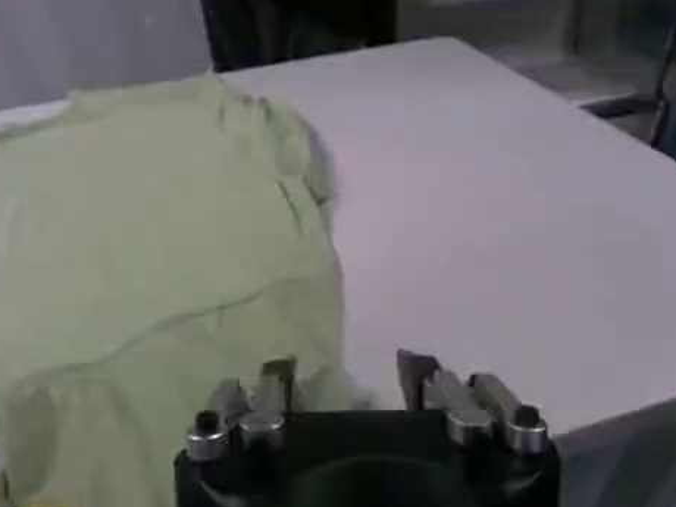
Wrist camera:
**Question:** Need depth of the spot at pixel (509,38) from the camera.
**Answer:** Around 171.4 cm

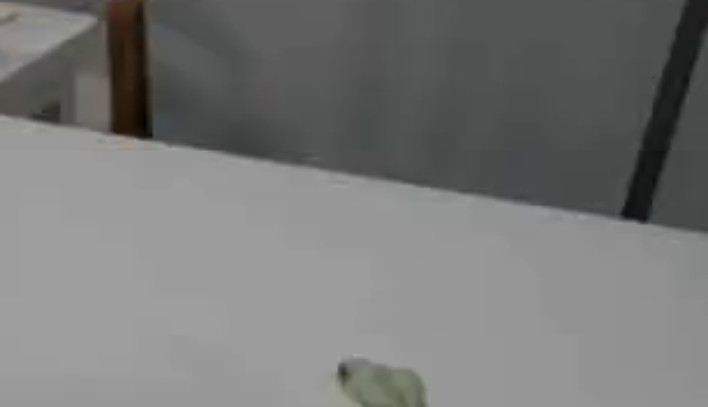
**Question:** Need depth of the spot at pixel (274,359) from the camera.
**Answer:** Around 37.0 cm

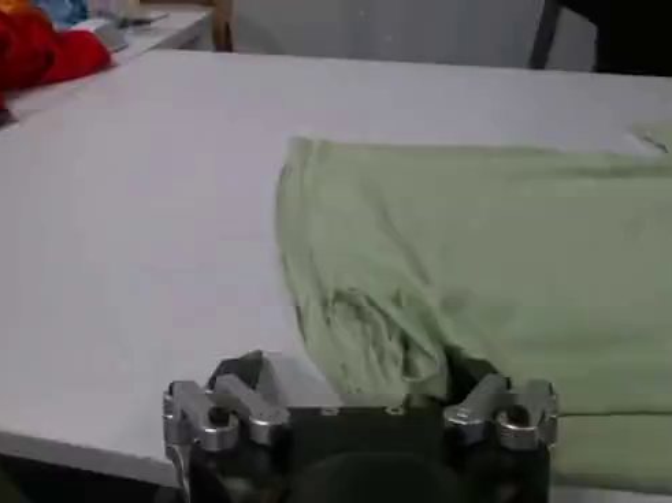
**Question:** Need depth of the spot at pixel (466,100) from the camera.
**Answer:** Around 49.4 cm

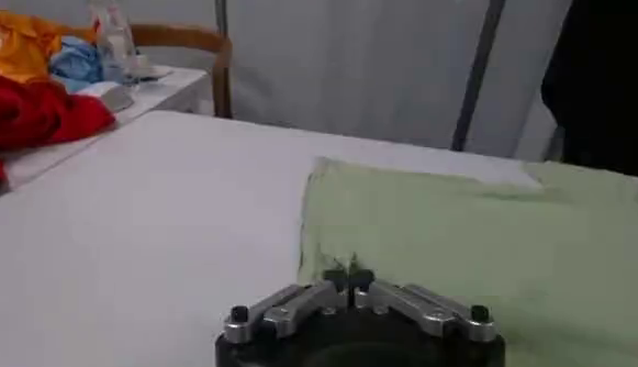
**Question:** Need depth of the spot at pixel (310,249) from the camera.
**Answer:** Around 37.5 cm

